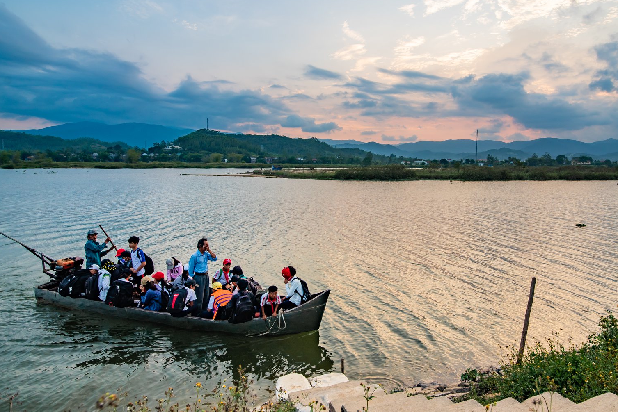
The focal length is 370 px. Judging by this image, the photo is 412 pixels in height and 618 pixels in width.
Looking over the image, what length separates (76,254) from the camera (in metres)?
22.3

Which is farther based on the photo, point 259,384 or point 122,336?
point 122,336

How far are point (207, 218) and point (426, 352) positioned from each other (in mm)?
25954

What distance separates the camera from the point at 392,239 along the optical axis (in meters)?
24.2

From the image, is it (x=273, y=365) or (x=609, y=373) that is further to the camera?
(x=273, y=365)

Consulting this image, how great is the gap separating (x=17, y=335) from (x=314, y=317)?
9108 mm

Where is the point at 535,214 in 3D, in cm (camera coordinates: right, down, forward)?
(2119, 82, 3310)

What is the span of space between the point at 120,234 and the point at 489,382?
25.9 meters

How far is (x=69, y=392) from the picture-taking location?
9.26m

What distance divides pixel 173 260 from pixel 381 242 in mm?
13356

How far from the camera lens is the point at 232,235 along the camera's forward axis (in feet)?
83.9

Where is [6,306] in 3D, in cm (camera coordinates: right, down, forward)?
(-1094, 364, 1483)

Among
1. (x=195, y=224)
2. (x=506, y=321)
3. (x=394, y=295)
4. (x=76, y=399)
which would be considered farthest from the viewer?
(x=195, y=224)

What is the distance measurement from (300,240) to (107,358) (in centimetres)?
1438

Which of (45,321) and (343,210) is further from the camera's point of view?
(343,210)

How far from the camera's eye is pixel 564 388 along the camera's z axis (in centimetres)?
577

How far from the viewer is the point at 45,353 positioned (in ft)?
36.7

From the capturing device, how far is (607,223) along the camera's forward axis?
27599 mm

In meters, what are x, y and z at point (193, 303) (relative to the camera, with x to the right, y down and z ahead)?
(-3.52, 3.04, 12.15)

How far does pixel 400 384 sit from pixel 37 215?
37.3 m

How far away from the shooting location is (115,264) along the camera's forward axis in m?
15.6

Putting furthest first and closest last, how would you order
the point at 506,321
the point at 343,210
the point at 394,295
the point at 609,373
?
the point at 343,210, the point at 394,295, the point at 506,321, the point at 609,373

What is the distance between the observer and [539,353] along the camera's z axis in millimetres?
8586
